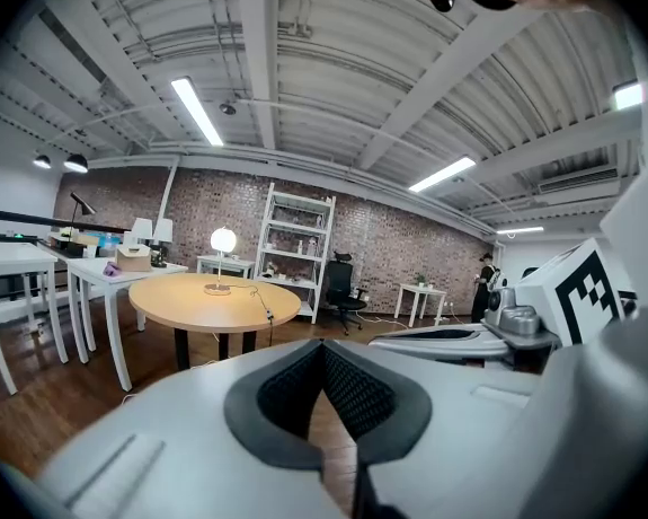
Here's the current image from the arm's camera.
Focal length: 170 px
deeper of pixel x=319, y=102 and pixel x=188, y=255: Pixel x=188, y=255.
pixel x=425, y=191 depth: 10.3 feet.
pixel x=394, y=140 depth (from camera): 5.9 feet.
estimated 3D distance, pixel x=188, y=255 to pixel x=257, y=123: 8.5 feet.
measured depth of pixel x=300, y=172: 9.8 feet.
